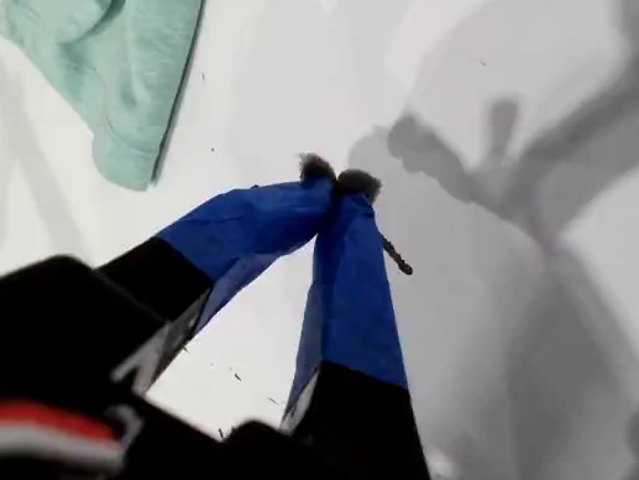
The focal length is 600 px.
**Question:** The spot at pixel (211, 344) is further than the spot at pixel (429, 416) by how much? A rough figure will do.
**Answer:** 82 mm

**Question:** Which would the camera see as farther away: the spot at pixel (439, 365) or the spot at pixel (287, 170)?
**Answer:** The spot at pixel (287, 170)

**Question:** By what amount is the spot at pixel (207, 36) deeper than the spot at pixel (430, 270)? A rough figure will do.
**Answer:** 57 mm

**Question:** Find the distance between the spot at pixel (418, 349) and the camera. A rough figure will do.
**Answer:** 209 mm

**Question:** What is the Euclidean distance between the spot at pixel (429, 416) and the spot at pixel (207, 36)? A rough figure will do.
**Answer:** 177 mm

